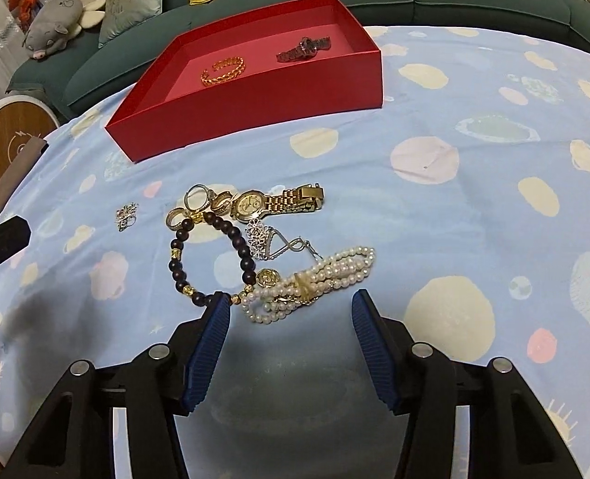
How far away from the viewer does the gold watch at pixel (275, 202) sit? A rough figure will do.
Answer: approx. 17 centimeters
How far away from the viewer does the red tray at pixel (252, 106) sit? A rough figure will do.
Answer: approx. 20 centimeters
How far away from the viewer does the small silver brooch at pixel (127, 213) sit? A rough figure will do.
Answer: approx. 21 centimeters
